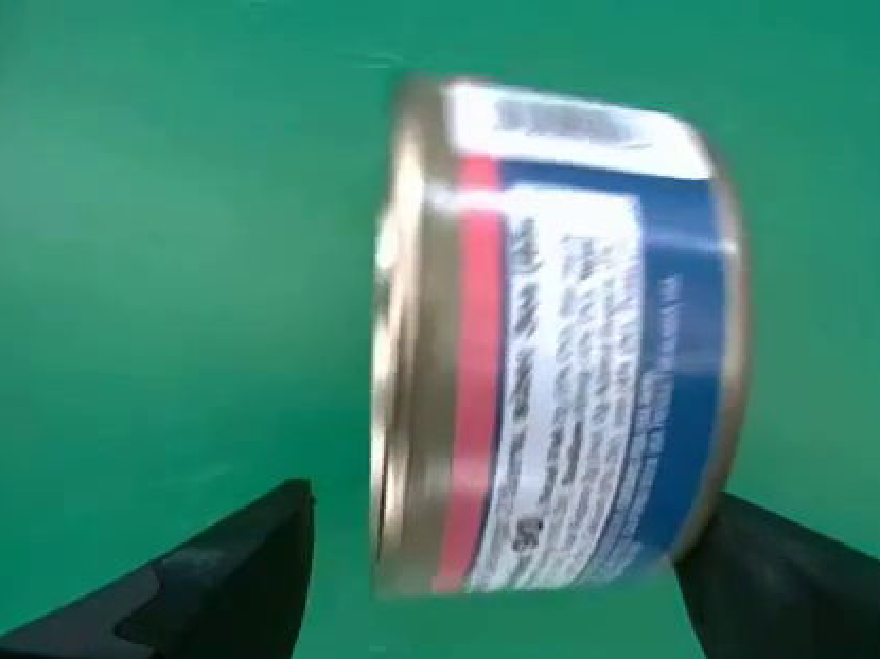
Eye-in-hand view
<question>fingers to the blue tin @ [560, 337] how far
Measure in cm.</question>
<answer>4.2 centimetres</answer>
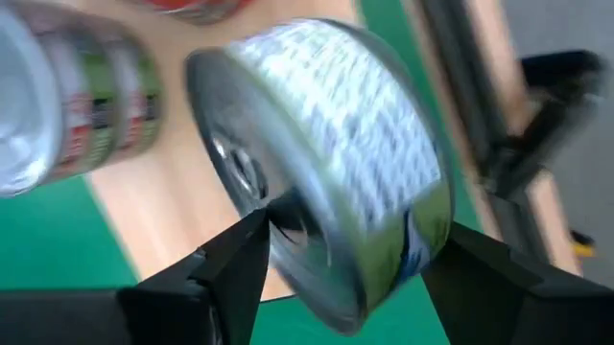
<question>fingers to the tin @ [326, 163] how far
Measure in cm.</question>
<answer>5.1 centimetres</answer>
